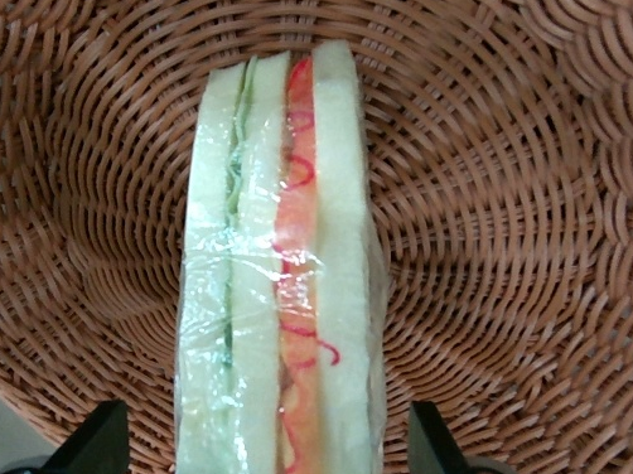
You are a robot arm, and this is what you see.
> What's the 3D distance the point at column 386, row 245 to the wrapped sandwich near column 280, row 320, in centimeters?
8.2 centimeters
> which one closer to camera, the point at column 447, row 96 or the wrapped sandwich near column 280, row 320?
the wrapped sandwich near column 280, row 320
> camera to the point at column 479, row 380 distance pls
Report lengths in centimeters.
21.4 centimeters
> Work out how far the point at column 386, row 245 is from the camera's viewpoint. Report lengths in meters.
0.193 meters
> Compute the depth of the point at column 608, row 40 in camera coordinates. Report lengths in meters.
0.130 meters
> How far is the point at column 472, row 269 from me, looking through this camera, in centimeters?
19.0 centimeters
